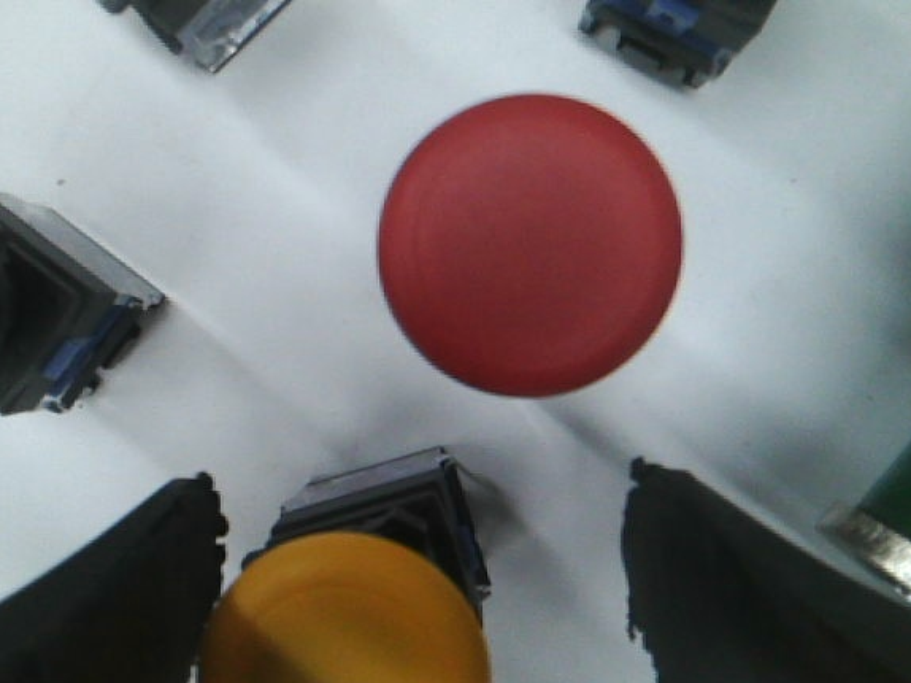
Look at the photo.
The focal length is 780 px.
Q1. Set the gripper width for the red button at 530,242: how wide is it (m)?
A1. Something like 0.038 meters.

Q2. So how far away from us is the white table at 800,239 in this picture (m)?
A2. Looks like 0.168 meters.

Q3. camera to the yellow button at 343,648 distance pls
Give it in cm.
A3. 9.9 centimeters or so.

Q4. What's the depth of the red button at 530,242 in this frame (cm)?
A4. 9.6 centimeters from the camera.

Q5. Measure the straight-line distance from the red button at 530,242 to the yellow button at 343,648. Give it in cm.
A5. About 5.6 centimeters apart.

